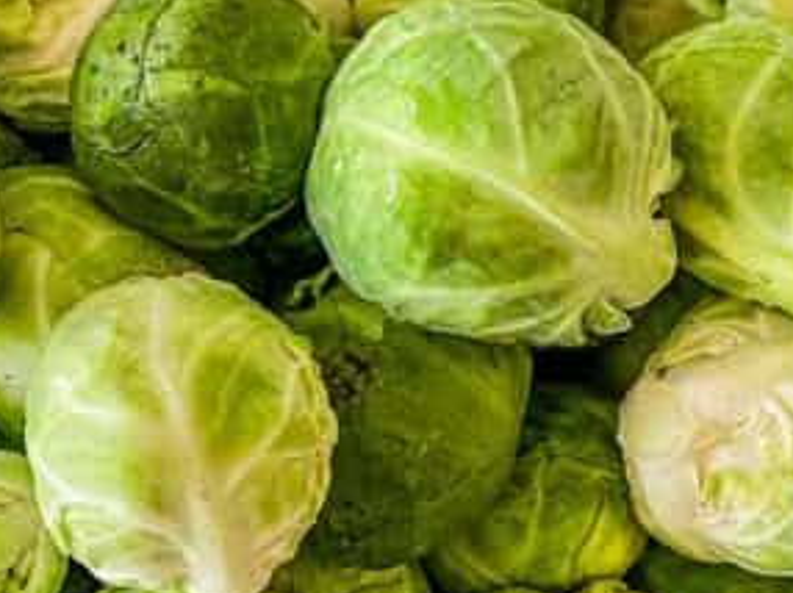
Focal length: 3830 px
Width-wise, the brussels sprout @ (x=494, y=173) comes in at 1.8 in.
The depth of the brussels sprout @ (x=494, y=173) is 17.1 in.
